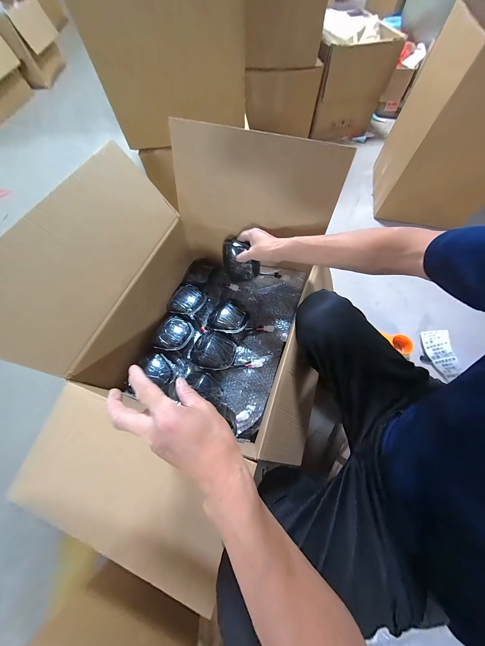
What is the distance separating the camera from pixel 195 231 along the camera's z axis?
0.67 metres

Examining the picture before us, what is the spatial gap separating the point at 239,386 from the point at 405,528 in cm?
40.0

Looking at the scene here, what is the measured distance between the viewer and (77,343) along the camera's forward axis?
48.7 cm

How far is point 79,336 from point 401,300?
116.4cm

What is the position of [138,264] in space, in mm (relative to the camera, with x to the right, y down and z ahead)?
(-298, -168, 607)

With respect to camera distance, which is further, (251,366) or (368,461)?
(251,366)

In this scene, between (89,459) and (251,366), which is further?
(251,366)

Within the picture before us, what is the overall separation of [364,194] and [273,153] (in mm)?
1123

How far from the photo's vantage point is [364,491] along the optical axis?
380mm

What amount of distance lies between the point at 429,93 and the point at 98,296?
172.7cm

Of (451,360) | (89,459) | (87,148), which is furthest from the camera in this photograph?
(87,148)

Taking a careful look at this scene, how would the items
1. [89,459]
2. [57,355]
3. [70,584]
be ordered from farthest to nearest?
[70,584] → [57,355] → [89,459]

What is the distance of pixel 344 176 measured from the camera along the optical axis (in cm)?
43.0

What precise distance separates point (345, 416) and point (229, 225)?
576 millimetres

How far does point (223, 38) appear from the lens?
2.298 feet

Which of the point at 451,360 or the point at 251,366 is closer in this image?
the point at 251,366

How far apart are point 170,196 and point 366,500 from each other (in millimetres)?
1191

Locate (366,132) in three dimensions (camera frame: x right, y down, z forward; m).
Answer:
(0.915, -1.398, 1.561)

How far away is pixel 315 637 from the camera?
0.18 meters

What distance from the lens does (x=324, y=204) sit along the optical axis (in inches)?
19.13

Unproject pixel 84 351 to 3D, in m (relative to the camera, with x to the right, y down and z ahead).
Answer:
(-0.369, 0.067, 0.494)

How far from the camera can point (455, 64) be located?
917mm

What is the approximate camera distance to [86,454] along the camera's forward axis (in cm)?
40.0
